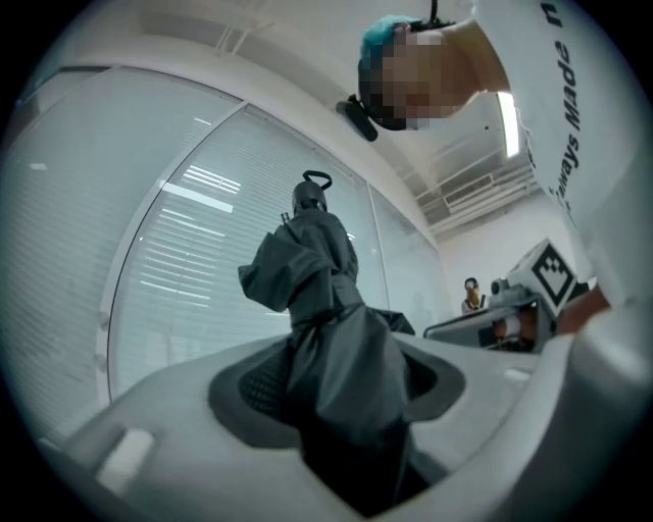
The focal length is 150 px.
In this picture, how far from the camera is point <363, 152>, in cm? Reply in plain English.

Point <363, 152> appears at a camera distance of 198.6 centimeters.

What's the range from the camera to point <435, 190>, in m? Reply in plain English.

Point <435, 190> sits 3.196 meters from the camera.

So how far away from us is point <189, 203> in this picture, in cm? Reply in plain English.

Looking through the camera, point <189, 203> is about 45.3 centimeters away.

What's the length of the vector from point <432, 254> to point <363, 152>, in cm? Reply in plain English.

As the crow flies, point <432, 254> to point <363, 152> is 226.5 centimeters.

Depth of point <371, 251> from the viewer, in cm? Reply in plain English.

The camera sees point <371, 251> at a depth of 122.0 centimeters.

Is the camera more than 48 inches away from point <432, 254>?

yes

